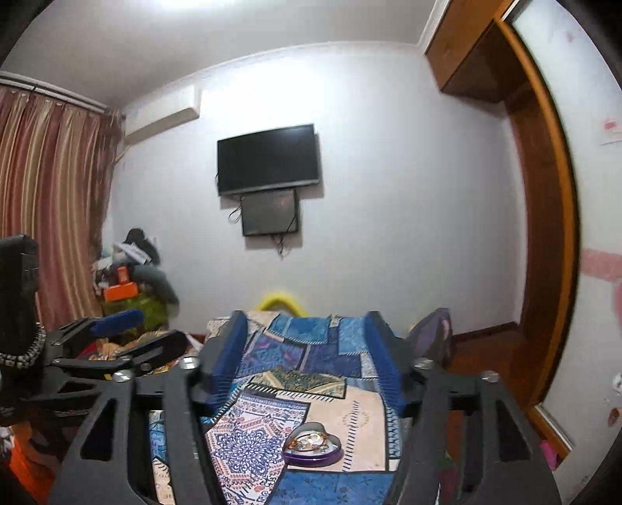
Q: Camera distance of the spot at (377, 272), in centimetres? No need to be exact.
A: I'd say 161 cm.
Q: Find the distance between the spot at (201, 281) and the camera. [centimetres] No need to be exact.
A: Depth: 179 cm.
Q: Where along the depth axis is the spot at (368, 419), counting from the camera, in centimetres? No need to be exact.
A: About 40 cm from the camera.
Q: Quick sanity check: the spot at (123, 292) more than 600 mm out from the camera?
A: Yes.
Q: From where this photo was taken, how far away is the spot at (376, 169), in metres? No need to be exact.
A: 1.53 m from the camera.
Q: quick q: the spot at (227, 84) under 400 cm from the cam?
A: Yes.
